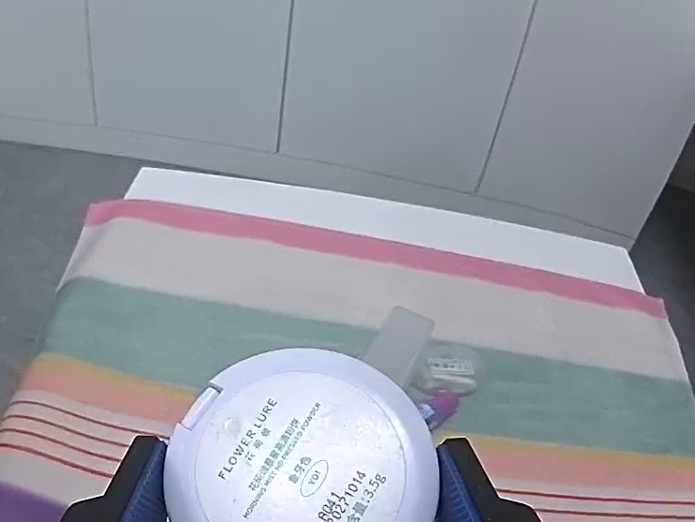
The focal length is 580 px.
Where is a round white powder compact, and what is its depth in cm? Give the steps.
Location: (303, 481)
Edge pixels: (164, 481), (438, 481)
Size in pixels = 438 - 164 = 274 px
Real size ≈ 5.3 cm
Depth = focal length * real size / size in pixels = 580 * 5.3 / 274 = 11.2 cm
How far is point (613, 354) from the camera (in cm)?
46.3
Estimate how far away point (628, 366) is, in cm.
45.5
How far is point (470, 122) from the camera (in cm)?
115.2
